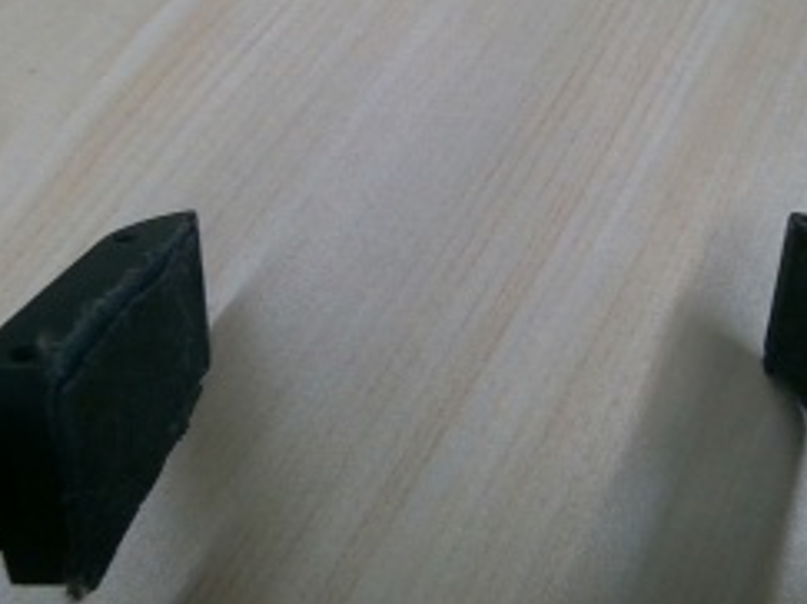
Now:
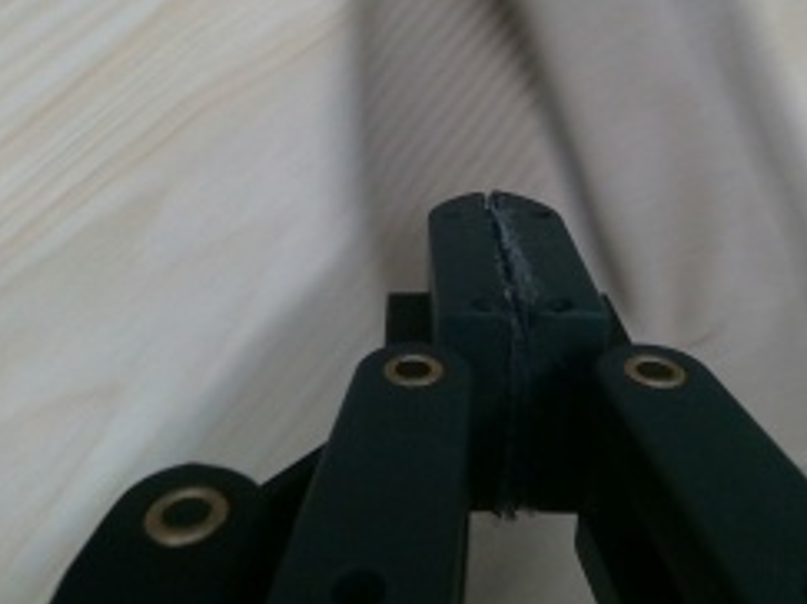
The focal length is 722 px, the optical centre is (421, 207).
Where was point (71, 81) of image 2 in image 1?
out of view
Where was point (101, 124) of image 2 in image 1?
out of view
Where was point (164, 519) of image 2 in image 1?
on the gripper
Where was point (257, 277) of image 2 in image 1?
out of view
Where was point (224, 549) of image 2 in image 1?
on the gripper
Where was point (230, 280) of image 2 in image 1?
out of view
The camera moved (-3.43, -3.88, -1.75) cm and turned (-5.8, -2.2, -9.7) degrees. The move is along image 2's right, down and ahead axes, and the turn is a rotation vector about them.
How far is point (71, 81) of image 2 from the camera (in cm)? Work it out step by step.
In image 1: out of view, so can't triangulate
Estimated depth ≈ 14.7 cm
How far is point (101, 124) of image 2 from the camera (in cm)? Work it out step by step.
In image 1: out of view, so can't triangulate
Estimated depth ≈ 14.4 cm
